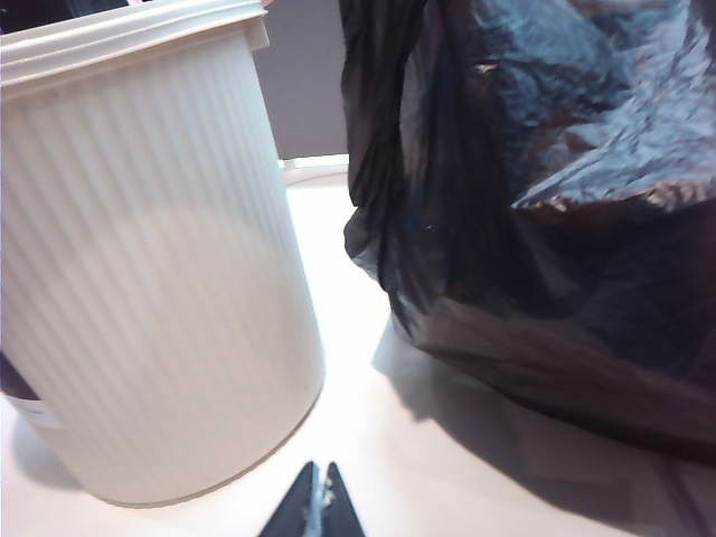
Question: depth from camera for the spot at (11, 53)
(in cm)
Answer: 17.9

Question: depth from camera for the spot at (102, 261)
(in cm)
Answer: 23.0

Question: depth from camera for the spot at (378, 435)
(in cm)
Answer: 32.4

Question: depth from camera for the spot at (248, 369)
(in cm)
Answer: 29.9

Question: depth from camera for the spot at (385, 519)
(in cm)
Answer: 27.1

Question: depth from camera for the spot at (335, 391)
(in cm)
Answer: 37.1

